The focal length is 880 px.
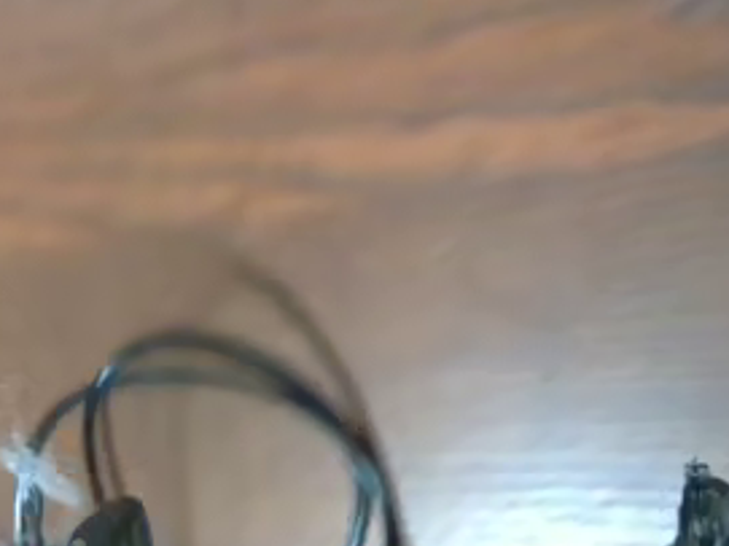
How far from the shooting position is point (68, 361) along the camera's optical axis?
0.33m

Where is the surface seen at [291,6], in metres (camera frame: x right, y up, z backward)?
(-0.023, 0.086, -0.281)

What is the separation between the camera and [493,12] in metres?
0.25

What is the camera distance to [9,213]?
340mm

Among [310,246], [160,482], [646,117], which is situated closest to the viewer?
[646,117]

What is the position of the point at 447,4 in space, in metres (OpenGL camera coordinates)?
(0.025, 0.080, -0.257)

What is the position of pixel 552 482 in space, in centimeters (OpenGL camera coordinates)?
(5.4, -6.0, -24.9)

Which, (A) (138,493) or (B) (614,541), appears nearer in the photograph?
(B) (614,541)

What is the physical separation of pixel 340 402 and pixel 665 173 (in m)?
0.12

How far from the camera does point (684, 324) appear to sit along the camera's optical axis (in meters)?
0.23

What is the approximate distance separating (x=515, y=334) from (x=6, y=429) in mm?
210

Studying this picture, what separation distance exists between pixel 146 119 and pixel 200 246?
5.0cm

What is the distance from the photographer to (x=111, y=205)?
317mm

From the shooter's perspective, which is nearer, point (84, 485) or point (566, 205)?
point (566, 205)

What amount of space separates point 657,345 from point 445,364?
6.2cm

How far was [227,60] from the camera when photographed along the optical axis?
29.3 centimetres

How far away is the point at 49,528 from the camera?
33.7cm

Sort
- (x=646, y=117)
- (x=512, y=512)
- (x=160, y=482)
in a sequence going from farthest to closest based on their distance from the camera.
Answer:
(x=160, y=482) > (x=512, y=512) > (x=646, y=117)

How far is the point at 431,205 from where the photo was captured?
262mm

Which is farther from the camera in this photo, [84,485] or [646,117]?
[84,485]

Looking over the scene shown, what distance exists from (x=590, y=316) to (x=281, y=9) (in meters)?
0.14

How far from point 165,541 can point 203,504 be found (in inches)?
0.91

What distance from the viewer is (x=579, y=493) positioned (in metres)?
0.25
